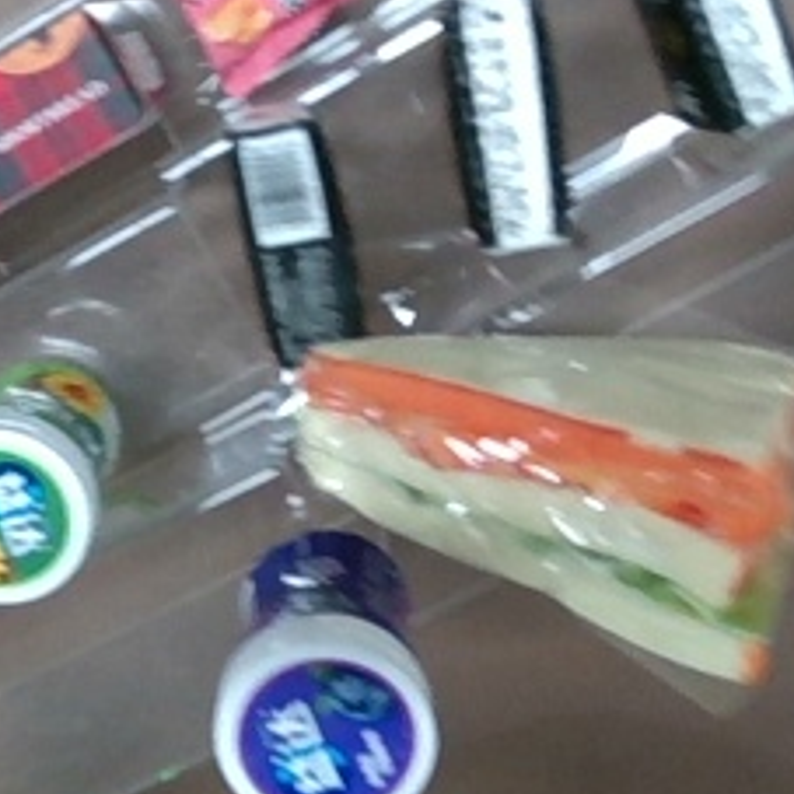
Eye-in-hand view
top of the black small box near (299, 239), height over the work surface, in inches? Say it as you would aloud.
six inches

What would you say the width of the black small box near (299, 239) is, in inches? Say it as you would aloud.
one inch

